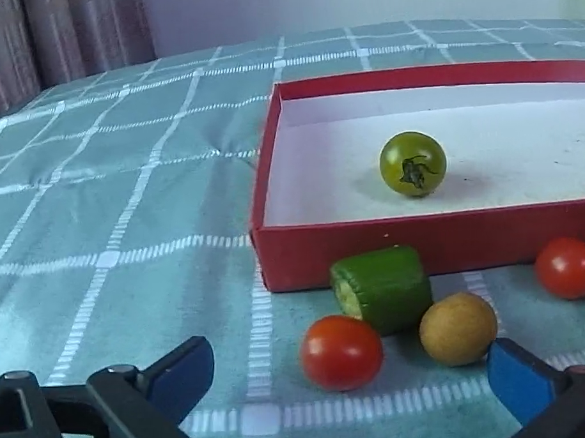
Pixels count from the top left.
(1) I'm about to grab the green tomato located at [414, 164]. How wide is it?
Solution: Around 3.4 cm across.
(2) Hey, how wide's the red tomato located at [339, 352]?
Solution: Somewhere near 2.7 cm.
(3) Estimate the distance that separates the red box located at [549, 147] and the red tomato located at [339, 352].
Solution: 21.1 cm
